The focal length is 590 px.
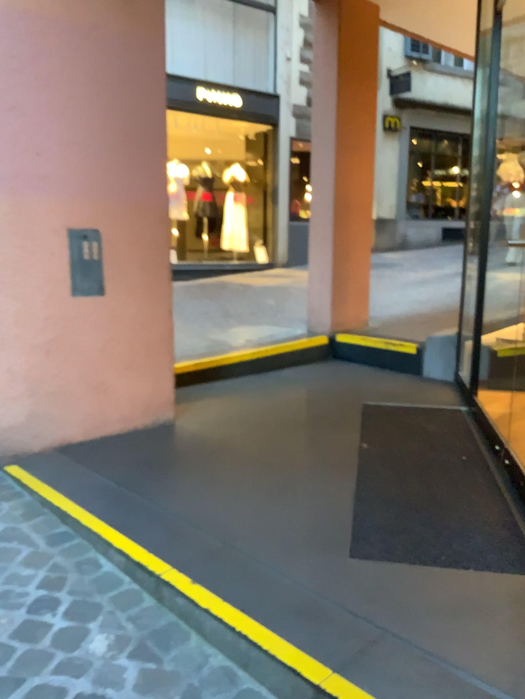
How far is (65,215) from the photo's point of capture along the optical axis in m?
2.62

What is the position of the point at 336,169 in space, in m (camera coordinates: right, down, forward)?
(0.62, -1.42, 4.82)

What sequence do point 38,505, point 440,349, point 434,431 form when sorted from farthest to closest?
point 440,349
point 434,431
point 38,505

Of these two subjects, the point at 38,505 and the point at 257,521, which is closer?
the point at 257,521

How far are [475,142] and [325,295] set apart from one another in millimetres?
1990

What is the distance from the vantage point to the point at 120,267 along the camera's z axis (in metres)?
2.82

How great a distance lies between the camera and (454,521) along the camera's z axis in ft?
6.54

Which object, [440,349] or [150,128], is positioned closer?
[150,128]

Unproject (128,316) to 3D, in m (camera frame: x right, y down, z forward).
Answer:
(-0.65, -0.12, 2.88)

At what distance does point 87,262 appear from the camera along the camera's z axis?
271 cm

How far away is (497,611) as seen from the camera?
1504 mm

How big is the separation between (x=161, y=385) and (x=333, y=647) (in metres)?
1.88

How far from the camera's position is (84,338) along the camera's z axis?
9.04 ft

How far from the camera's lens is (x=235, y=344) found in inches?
190

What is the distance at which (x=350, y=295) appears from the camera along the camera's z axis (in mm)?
4984

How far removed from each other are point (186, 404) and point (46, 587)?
1.74 meters

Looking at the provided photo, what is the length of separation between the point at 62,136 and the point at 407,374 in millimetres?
2759

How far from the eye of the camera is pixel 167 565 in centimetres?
172

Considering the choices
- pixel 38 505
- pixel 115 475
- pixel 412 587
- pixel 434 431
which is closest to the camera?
pixel 412 587

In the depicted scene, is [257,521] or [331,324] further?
[331,324]

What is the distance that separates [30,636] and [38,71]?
2.15 m

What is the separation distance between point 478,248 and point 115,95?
2.09 m

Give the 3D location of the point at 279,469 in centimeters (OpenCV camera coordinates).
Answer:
(7, 54, 246)
